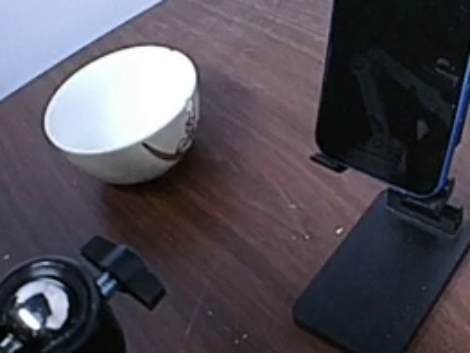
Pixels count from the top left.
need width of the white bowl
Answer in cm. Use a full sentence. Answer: To grasp the white bowl, the gripper must open about 11.3 centimetres.
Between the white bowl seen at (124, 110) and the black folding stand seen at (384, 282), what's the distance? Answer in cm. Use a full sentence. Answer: The segment joining the white bowl and the black folding stand has a length of 24.2 centimetres.
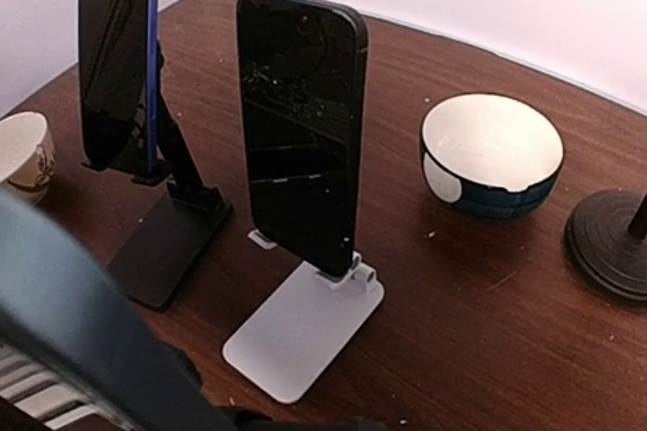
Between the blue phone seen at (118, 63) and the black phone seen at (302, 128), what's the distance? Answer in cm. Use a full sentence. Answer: The segment joining the blue phone seen at (118, 63) and the black phone seen at (302, 128) has a length of 14.8 centimetres.
